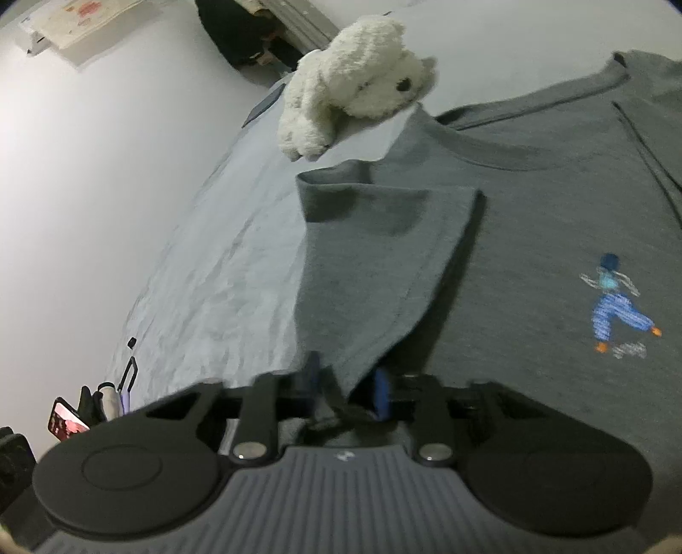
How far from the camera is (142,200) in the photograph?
4.640ft

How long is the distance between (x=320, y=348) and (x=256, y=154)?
2.197ft

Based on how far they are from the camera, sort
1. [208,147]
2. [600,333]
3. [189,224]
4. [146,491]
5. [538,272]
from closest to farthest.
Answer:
[146,491]
[600,333]
[538,272]
[189,224]
[208,147]

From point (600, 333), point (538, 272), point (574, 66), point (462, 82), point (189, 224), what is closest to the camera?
point (600, 333)

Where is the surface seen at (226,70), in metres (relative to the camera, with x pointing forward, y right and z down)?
(1.819, -0.857, -1.554)

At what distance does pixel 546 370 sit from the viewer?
0.107 m

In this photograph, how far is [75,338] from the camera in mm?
1102

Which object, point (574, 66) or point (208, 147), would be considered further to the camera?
point (208, 147)

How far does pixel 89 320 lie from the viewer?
1.166 meters

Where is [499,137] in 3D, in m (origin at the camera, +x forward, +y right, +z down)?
(0.186, 0.109, -0.102)

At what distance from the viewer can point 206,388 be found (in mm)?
83

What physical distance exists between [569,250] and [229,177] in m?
0.831

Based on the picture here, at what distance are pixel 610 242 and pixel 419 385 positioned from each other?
0.114m

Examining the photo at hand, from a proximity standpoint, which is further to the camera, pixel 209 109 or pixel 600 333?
pixel 209 109

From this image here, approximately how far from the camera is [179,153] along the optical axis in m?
1.579

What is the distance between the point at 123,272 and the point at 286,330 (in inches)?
59.87

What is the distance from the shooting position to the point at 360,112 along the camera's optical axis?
0.348 meters

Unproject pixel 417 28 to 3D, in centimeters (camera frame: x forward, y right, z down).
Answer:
(50.3, 15.9, -54.4)

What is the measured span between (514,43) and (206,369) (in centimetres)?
50.7

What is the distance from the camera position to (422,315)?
0.148 m

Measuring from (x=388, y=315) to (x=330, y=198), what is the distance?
0.104m

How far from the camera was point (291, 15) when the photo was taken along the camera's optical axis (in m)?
1.625
